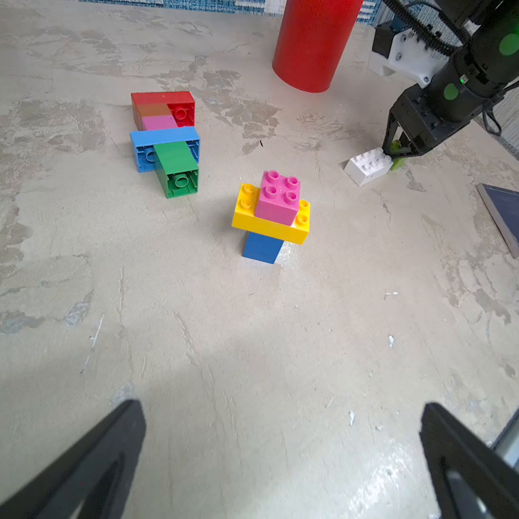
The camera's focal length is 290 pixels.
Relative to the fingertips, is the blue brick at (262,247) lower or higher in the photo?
Higher

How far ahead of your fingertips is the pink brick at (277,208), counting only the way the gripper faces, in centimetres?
14.6 cm

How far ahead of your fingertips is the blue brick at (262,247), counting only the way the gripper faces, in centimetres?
17.3 cm

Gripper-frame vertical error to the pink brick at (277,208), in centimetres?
Up: 1.6 cm

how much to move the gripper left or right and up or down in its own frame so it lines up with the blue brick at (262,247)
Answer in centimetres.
Left: 2.1 cm / down: 2.8 cm

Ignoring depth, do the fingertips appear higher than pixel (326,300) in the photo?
No

